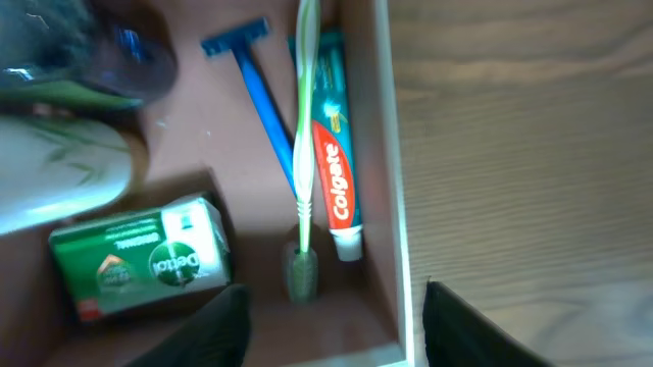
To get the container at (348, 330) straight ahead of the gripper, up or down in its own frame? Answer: Down
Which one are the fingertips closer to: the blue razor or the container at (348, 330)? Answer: The container
